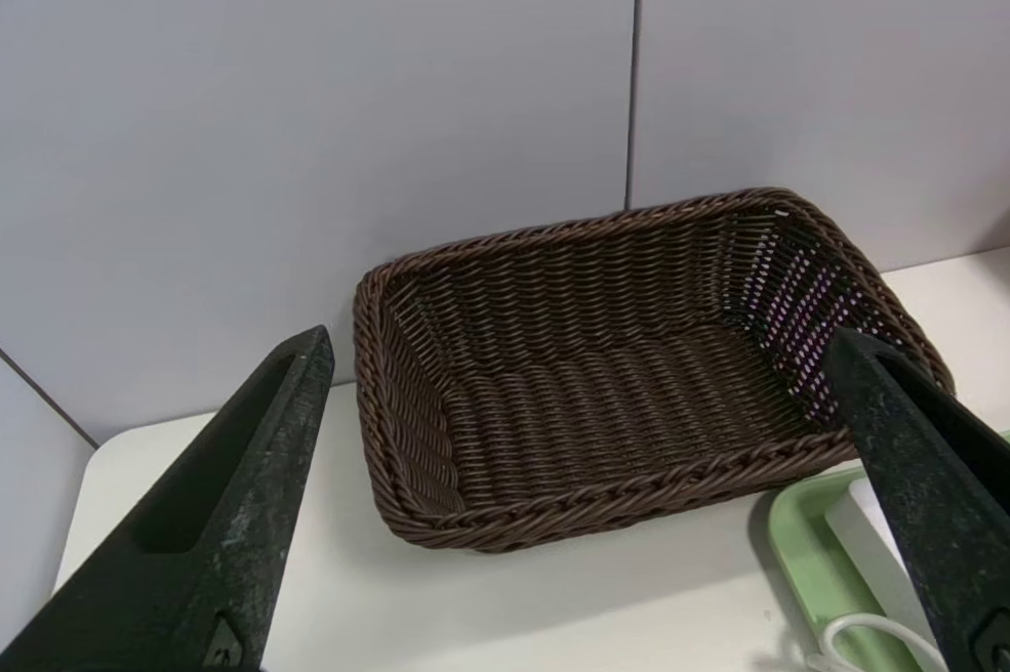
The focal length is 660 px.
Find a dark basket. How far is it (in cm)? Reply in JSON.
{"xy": [607, 378], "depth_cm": 46.4}
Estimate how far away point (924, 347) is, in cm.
34.0
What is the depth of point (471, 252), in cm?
41.1
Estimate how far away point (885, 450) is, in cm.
10.1
